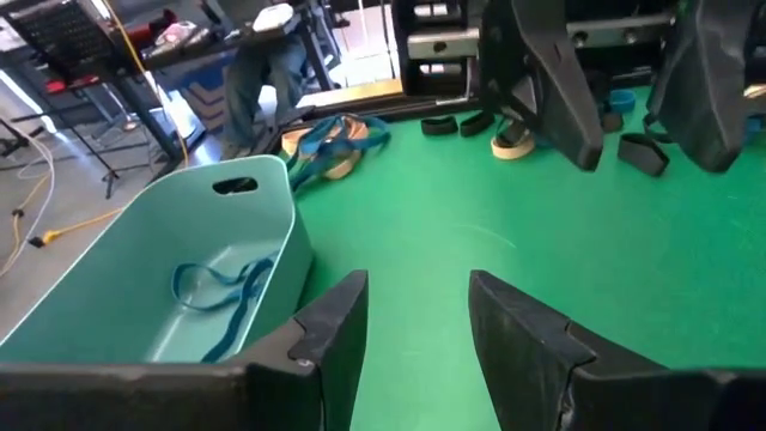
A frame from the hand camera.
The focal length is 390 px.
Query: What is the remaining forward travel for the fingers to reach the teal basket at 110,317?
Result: Estimated 0.222 m.
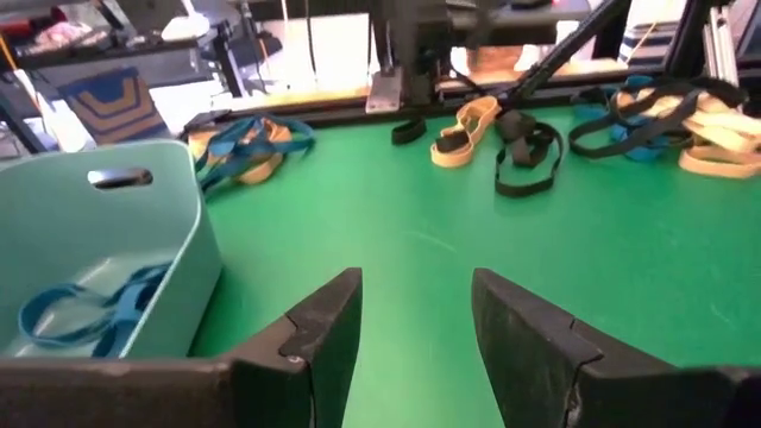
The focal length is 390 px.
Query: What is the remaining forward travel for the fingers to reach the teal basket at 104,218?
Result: Estimated 0.240 m.
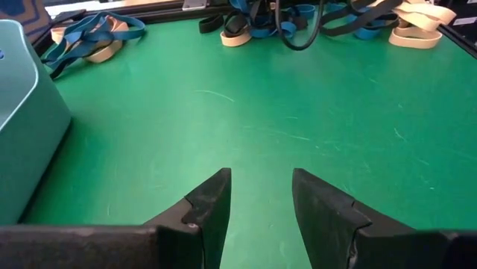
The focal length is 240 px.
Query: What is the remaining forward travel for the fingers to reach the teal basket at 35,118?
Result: Estimated 0.142 m.
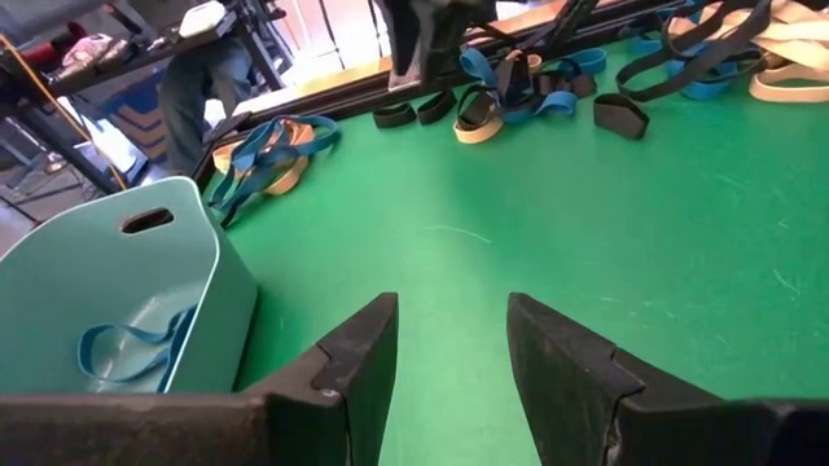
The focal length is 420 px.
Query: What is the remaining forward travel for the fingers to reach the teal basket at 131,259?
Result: Estimated 0.269 m.
